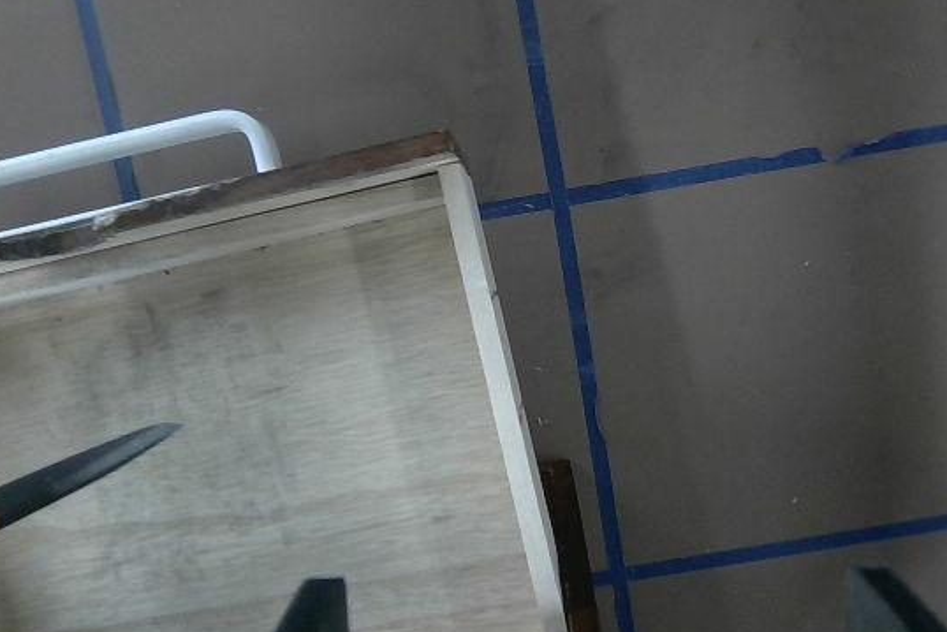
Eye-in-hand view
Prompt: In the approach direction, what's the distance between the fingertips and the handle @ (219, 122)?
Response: Looks like 0.185 meters.

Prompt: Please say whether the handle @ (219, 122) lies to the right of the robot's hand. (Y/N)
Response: N.

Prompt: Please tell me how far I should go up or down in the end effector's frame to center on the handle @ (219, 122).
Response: It's 0.110 meters up in the gripper's frame.

